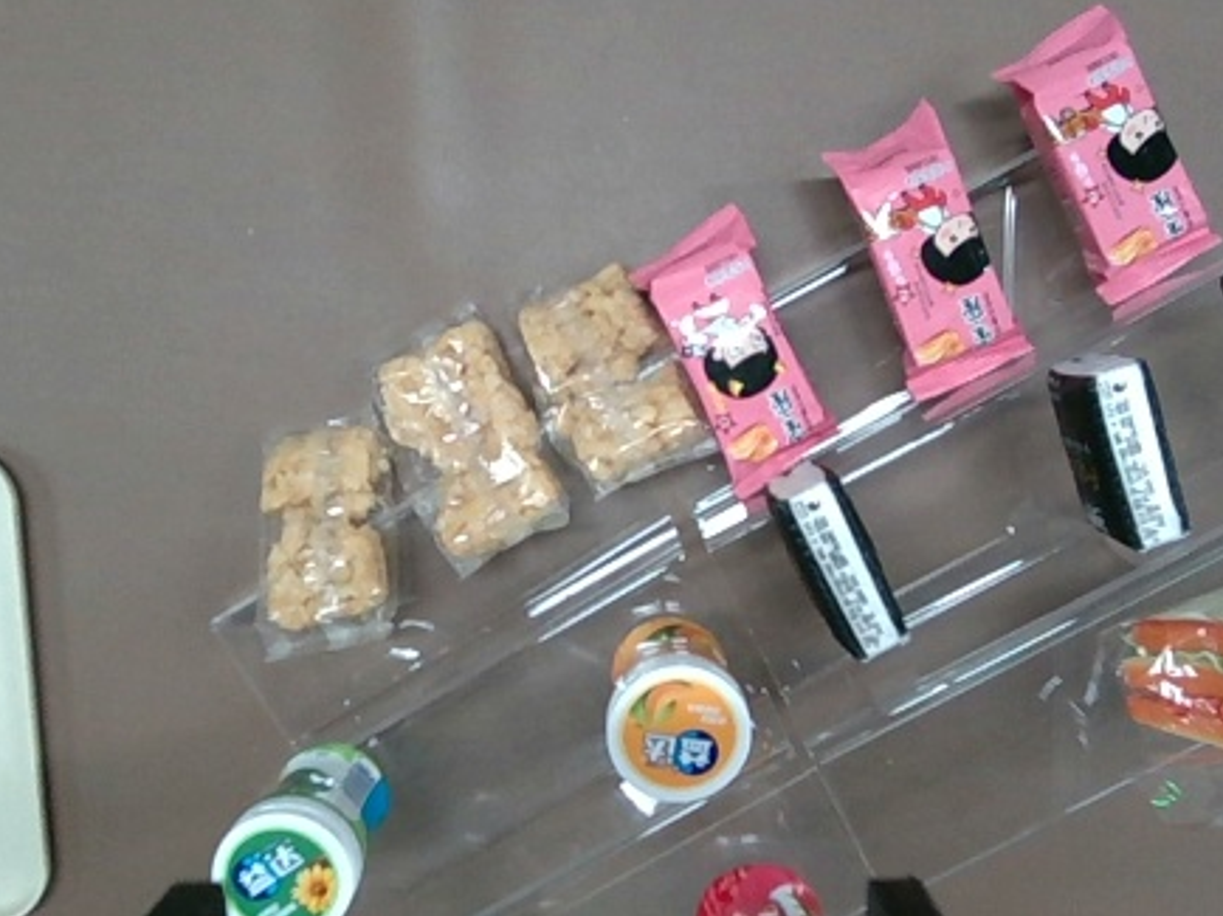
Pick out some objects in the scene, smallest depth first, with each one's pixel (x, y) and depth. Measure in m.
- black rectangular package: [1108, 418]; 0.422 m
- black rectangular package: [832, 551]; 0.429 m
- pink snack package: [1091, 116]; 0.483 m
- pink snack package: [708, 291]; 0.490 m
- pink snack package: [956, 322]; 0.492 m
- clear packaged rice cracker: [615, 395]; 0.518 m
- clear packaged rice cracker: [328, 545]; 0.524 m
- clear packaged rice cracker: [483, 480]; 0.525 m

